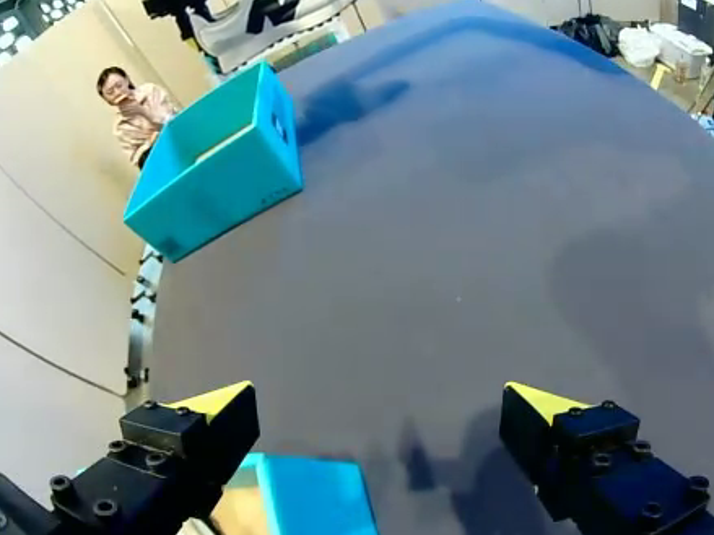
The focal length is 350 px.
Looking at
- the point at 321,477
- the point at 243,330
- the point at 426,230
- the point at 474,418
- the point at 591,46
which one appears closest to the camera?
the point at 321,477

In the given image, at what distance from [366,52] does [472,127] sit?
1.644 ft

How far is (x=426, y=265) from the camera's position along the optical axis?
0.378 metres

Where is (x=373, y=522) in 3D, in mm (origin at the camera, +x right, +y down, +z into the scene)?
(10, 234, 251)

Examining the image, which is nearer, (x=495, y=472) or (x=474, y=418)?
(x=495, y=472)

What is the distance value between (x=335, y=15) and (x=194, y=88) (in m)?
2.538

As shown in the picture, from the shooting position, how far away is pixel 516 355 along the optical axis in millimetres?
288

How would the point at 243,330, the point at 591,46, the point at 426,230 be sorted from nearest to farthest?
1. the point at 426,230
2. the point at 243,330
3. the point at 591,46

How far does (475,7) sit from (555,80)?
535 mm

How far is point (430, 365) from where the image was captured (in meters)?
0.319

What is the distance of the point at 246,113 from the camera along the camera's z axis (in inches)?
29.77

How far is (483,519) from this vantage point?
0.723 feet

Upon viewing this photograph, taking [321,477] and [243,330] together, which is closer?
[321,477]

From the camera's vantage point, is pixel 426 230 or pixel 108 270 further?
pixel 108 270

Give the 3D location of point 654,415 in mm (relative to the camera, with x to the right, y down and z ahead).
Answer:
(259, 135, 196)

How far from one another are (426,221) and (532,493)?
0.322 metres

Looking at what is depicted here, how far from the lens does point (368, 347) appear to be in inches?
14.01

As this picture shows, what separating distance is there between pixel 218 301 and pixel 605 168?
0.572 metres

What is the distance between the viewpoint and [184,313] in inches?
20.06

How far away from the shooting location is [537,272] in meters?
0.319

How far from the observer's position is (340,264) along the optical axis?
0.431 meters

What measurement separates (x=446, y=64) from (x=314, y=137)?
31.5 cm

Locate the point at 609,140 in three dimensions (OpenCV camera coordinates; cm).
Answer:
(34.6, -17.5, 35.7)
